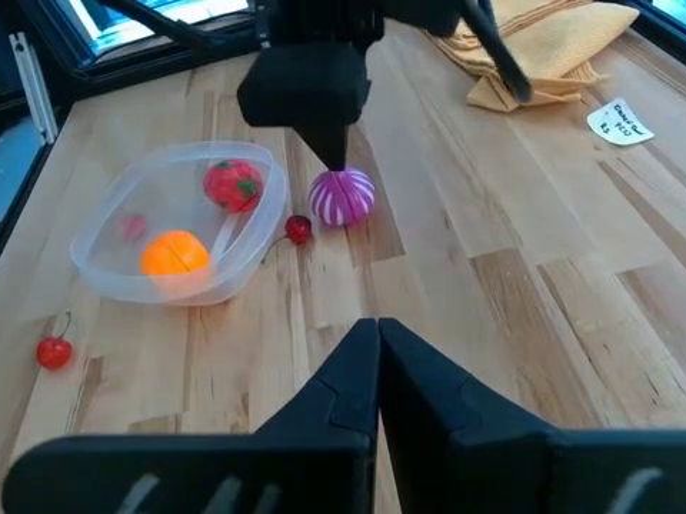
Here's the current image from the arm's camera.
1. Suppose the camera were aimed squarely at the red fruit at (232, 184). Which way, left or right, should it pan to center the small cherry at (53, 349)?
Left
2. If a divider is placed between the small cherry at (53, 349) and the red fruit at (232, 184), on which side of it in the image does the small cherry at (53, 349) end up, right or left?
Left
